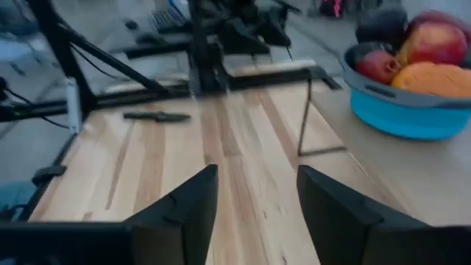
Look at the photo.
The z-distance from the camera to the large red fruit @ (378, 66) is 0.278 metres.
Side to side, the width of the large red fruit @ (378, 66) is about 0.041 metres.
